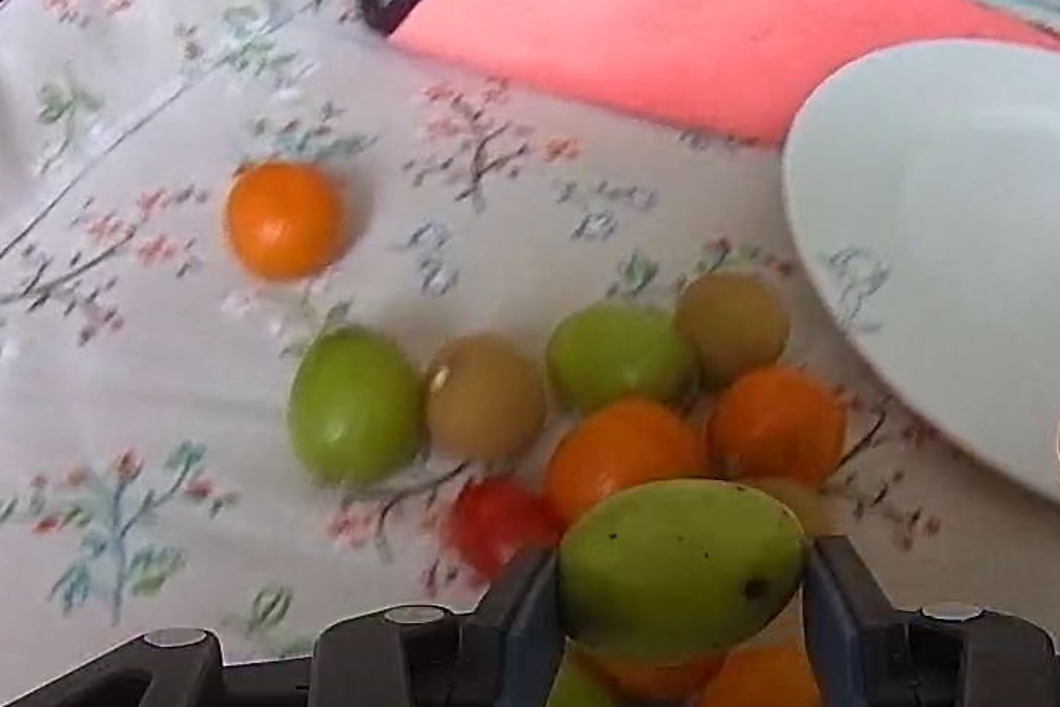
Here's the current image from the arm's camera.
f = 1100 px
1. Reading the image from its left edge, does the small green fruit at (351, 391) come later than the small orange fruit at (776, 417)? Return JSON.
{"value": "no"}
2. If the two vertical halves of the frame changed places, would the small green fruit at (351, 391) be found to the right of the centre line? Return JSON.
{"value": "yes"}
